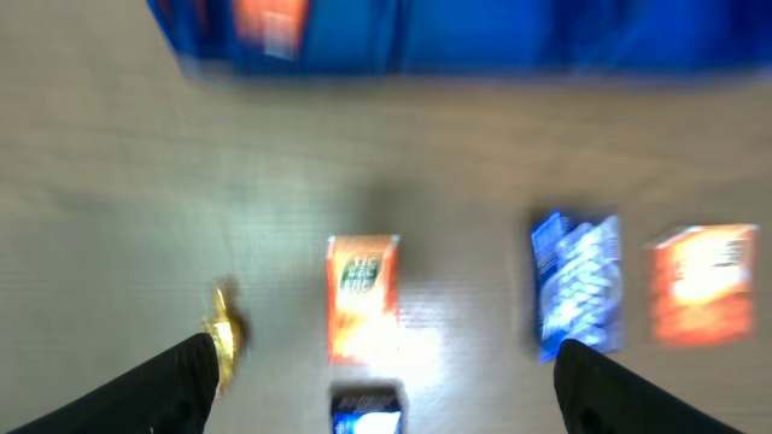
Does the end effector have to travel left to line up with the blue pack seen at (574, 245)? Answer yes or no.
no
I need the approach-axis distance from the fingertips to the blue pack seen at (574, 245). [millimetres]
122mm
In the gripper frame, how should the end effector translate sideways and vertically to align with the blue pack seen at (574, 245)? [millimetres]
107mm to the right / 36mm down
